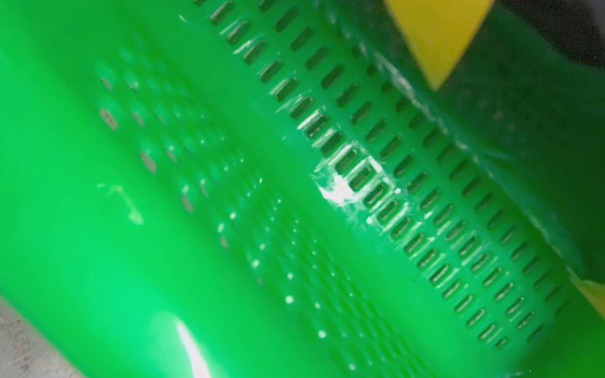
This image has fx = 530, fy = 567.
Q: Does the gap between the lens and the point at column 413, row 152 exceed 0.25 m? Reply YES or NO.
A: NO
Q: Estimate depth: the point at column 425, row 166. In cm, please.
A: Its depth is about 15.9 cm.
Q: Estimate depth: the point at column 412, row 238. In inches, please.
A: About 6.4 in from the camera.
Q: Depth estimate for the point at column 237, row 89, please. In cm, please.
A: Somewhere near 13.6 cm.
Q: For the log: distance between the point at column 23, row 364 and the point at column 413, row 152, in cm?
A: Somewhere around 12.5 cm.
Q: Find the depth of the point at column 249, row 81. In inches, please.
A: The depth is 5.4 in.
